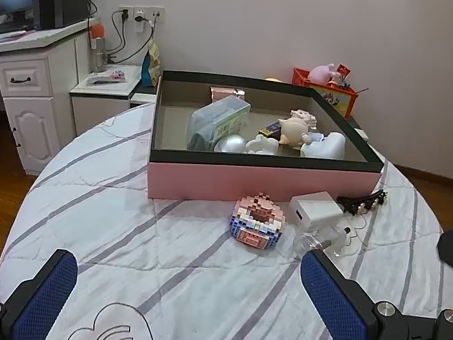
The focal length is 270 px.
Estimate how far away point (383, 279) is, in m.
0.21
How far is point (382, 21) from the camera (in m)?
1.05
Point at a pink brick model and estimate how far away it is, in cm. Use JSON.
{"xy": [257, 220], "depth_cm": 25.7}
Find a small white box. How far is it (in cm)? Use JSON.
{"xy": [313, 210], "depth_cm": 25.7}
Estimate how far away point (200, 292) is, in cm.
19.9
